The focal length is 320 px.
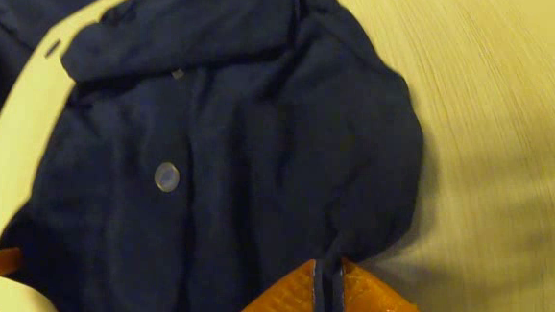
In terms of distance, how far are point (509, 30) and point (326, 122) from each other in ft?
0.63

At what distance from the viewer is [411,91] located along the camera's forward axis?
20.4cm

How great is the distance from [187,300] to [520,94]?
27.5cm

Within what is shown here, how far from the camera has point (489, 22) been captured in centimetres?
21.1

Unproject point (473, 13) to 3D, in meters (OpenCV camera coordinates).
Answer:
(0.174, -0.150, 0.221)

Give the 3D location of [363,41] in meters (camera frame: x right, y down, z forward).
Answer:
(0.067, -0.104, 0.231)

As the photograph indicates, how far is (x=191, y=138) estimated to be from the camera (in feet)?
0.73

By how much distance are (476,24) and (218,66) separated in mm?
229

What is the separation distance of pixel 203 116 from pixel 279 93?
0.196 feet

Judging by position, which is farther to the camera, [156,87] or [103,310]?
[156,87]

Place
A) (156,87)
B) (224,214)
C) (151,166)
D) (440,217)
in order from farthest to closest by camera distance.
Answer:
(156,87), (151,166), (224,214), (440,217)

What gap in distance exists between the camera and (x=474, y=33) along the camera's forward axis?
0.691 feet

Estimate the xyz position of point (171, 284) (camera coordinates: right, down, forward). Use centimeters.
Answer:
(-6.8, 8.9, 17.4)

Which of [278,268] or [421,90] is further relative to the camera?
[421,90]

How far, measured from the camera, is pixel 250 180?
0.649ft

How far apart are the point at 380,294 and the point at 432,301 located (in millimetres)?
58

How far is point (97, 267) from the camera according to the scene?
0.20 m

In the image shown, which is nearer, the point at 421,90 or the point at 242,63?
the point at 421,90

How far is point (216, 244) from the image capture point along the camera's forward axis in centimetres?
18.0

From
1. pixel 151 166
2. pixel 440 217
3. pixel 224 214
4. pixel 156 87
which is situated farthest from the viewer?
pixel 156 87

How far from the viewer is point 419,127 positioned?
0.595 feet

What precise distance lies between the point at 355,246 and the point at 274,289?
0.06 meters

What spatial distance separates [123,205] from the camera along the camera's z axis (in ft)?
0.68
